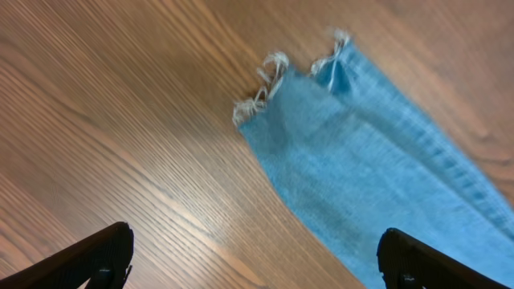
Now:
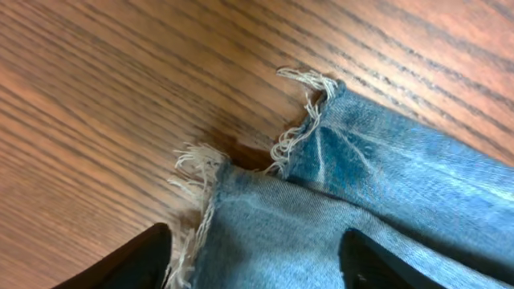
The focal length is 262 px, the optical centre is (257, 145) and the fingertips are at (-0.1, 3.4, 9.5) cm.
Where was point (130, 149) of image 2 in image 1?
[242, 48]
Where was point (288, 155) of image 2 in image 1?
[319, 69]
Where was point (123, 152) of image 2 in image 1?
[238, 48]
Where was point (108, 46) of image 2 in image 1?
out of view
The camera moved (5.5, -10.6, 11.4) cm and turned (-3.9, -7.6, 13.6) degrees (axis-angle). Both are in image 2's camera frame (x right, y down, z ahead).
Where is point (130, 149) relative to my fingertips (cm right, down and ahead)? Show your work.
Same point in image 1: (242, 48)
Lens distortion: small
Without the rotation = (242, 48) rotated by (3.9, 7.6, -13.6) degrees = (251, 30)
Shift in x = 251 - 130 = 121 px
Pixels from centre = 251 - 257 = -6 px
Depth = (focal length × move right - pixels from centre × move ahead) / shift = (262 × 5.5 - (-6) × 11.4) / 121 = (1441 - (-68.4)) / 121 = 1509.4 / 121 = 12.5 cm
Right of the camera = (x - centre x) × depth / focal length = (130 - 257) × 12.5 / 262 = -6.1 cm
Down from the camera = (y - centre y) × depth / focal length = (149 - 145) × 12.5 / 262 = 0.2 cm
From the fingertips = (right, down, depth) - fingertips = (-6.1, 0.2, 12.5) - (-0.1, 3.4, 9.5) = (-6.0, -3.2, 3.0) cm
Between the fingers? no
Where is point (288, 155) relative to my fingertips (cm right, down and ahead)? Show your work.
Same point in image 1: (319, 69)
Lens distortion: small
Without the rotation = (319, 69) rotated by (3.9, 7.6, -13.6) degrees = (335, 28)
Shift in y = 28 - 155 = -127 px
Pixels from centre = 28 - 145 = -117 px
Depth = (focal length × move down - pixels from centre × move ahead) / shift = (262 × (-10.6) - (-117) × 11.4) / (-127) = (-2777.2 - (-1333.8)) / (-127) = -1443.4 / (-127) = 11.4 cm
Right of the camera = (x - centre x) × depth / focal length = (288 - 257) × 11.4 / 262 = 1.3 cm
Down from the camera = (y - centre y) × depth / focal length = (155 - 145) × 11.4 / 262 = 0.4 cm
From the fingertips = (right, down, depth) - fingertips = (1.3, 0.4, 11.4) - (-0.1, 3.4, 9.5) = (1.4, -3.0, 1.9) cm
Between the fingers? no
